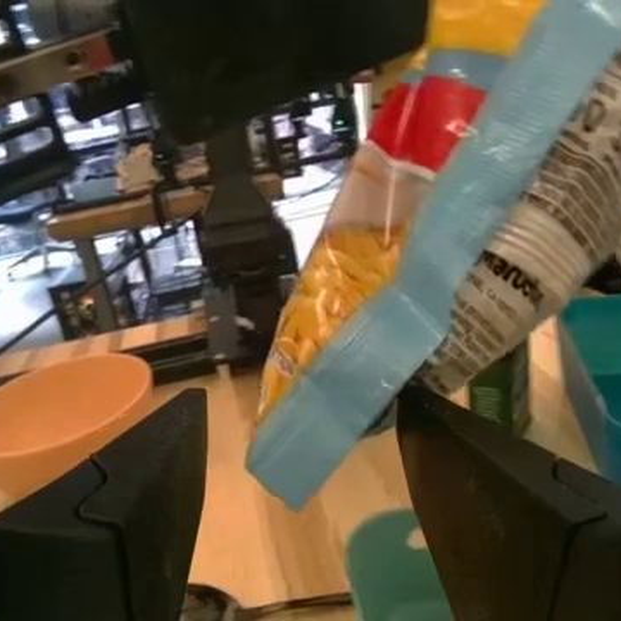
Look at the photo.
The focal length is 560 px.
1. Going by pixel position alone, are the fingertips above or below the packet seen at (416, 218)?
below
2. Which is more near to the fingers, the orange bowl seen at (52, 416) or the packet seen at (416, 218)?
packet
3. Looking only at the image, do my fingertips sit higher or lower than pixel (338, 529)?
higher
